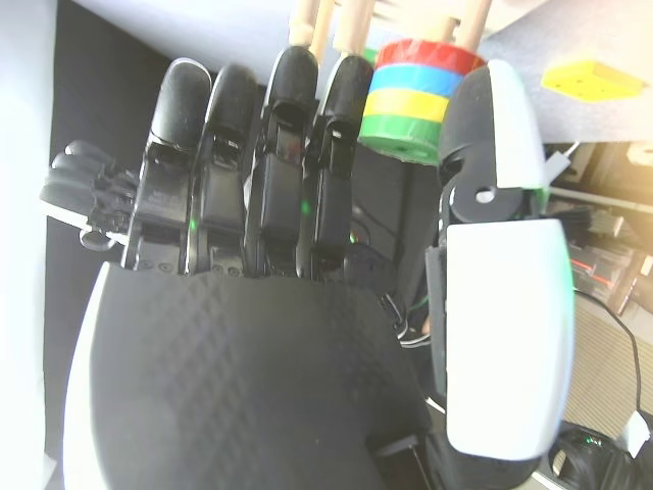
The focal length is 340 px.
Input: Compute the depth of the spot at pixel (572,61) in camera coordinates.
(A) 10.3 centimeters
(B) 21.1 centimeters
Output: B
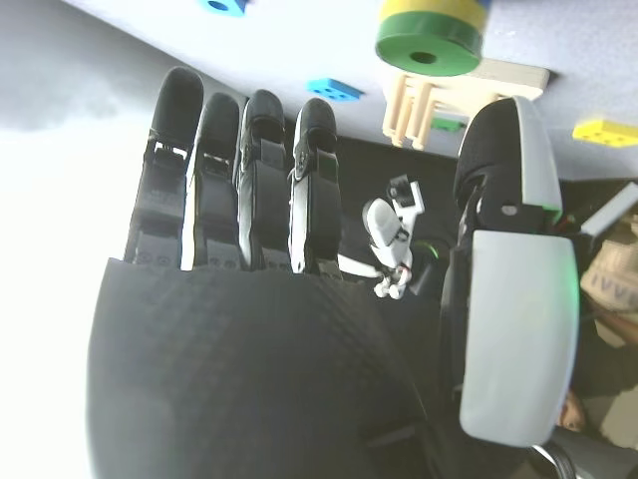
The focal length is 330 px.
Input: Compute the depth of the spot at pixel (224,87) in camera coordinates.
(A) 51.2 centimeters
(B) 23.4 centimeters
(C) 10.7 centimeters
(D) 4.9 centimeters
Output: A
